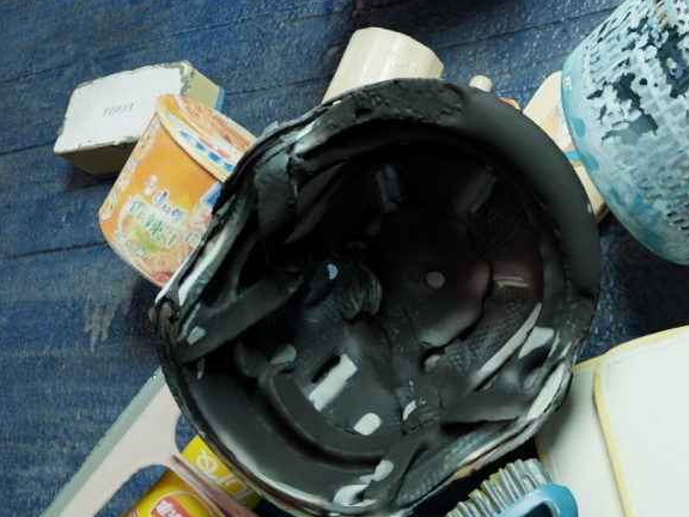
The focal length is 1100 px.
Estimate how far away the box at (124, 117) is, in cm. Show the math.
Edges: (56, 154), (195, 68)
Physical size ≈ 15.7 cm
Size in the image = √((195 - 56)² + (154 - 68)²) = 163 px
Depth = focal length · physical size / size in the image = 1100 · 15.7 / 163 = 106.0 cm
